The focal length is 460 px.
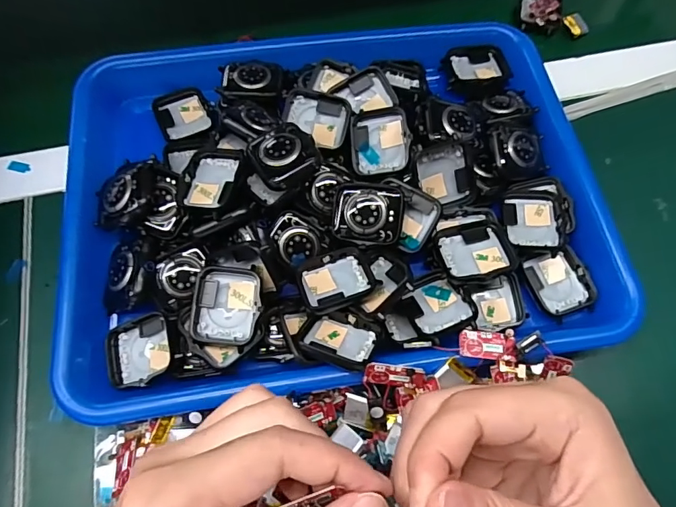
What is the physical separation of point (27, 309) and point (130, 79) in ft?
0.561

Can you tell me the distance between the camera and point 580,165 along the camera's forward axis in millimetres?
297

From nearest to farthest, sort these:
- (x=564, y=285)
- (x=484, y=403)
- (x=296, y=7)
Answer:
(x=484, y=403) → (x=564, y=285) → (x=296, y=7)

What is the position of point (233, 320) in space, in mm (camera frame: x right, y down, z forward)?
(-59, 37, 257)

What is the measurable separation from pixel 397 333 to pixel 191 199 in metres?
0.144

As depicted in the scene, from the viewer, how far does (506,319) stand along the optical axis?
274 mm

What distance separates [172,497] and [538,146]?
11.26 inches

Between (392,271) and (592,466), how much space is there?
0.448 feet

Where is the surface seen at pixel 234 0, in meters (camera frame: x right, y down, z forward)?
(-0.228, -0.558, 1.013)

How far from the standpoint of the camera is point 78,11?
2.580 feet

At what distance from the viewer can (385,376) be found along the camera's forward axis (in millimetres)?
233

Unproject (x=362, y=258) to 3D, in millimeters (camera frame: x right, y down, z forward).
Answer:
(15, 3, 271)

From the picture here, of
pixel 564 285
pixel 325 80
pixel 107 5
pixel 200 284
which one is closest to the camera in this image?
pixel 200 284

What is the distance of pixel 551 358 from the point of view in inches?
9.79

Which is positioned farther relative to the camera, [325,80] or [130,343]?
[325,80]

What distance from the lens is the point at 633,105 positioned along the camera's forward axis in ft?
1.151

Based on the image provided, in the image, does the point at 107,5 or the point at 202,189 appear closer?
the point at 202,189

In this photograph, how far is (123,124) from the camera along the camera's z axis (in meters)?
0.318

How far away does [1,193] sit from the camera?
0.369 m

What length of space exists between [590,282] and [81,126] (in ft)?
1.099

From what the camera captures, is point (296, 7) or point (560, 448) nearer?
point (560, 448)

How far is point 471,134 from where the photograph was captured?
0.292 metres

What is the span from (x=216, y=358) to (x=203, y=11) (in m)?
0.954
